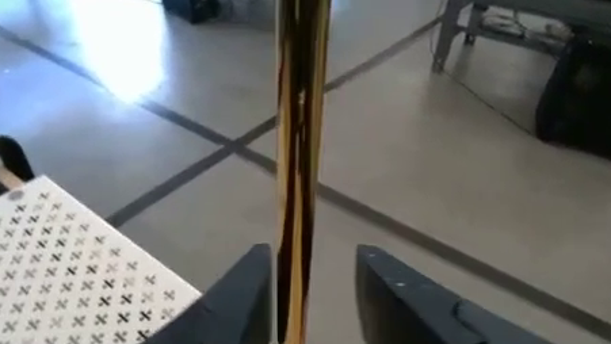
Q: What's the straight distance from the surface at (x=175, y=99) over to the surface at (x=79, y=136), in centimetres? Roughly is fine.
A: 56
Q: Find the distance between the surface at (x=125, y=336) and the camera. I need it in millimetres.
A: 213
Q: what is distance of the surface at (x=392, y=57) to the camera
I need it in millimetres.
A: 3014
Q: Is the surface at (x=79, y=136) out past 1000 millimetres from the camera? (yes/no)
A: yes
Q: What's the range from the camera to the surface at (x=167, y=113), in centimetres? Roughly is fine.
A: 236
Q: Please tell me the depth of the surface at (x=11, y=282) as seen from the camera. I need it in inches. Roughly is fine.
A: 9
